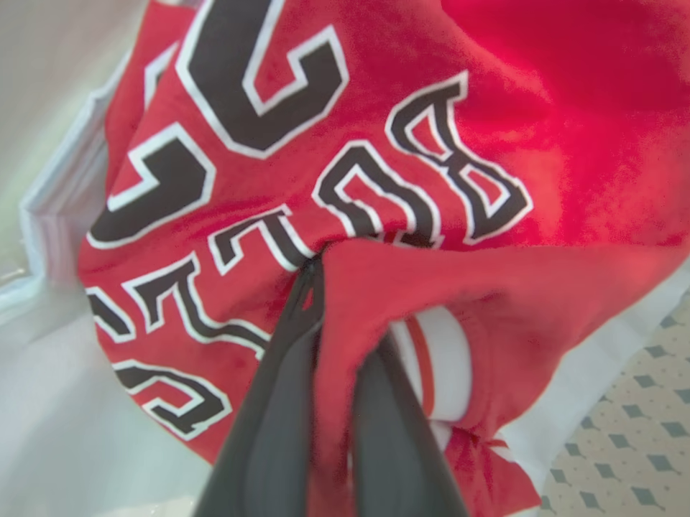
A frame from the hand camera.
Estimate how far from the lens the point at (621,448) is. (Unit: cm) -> 13.6 cm
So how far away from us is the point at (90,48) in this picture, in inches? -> 3.1 in
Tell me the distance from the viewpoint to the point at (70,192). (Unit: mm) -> 92 mm
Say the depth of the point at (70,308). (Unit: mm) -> 106 mm
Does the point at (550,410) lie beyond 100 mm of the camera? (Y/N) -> Y
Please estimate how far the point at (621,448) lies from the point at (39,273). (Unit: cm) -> 20.7 cm
